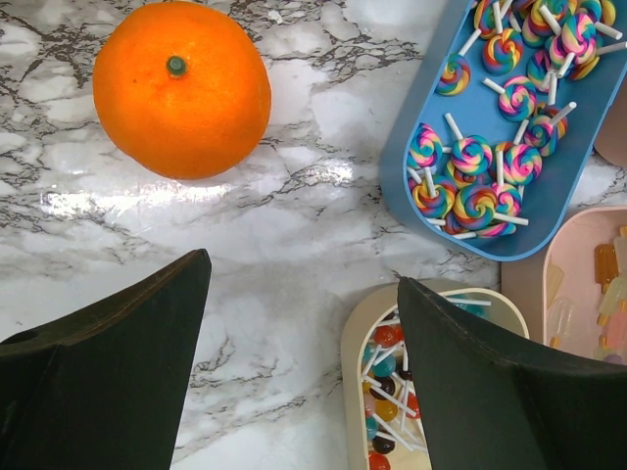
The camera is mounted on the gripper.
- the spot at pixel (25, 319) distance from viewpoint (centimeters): 20.2
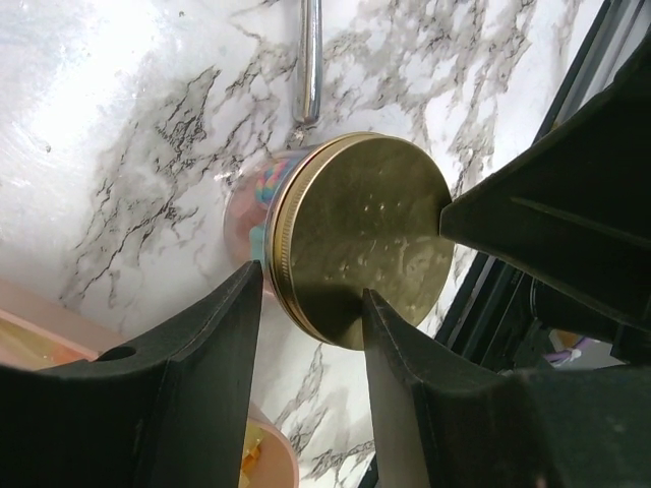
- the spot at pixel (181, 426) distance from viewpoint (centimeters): 6.6
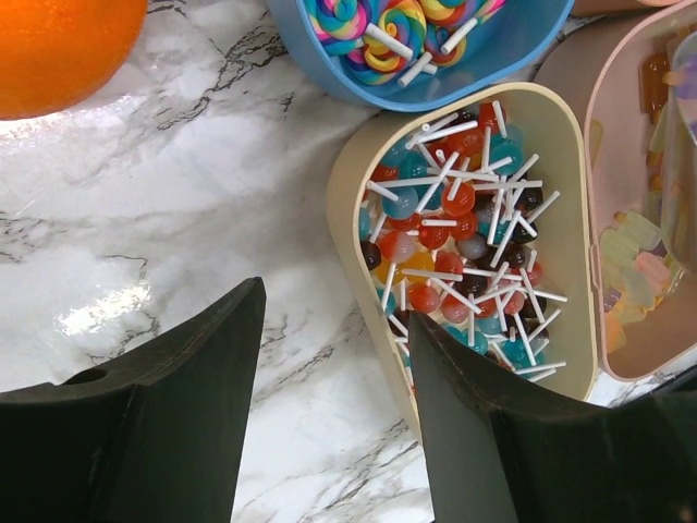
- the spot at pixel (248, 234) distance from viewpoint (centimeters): 17.9
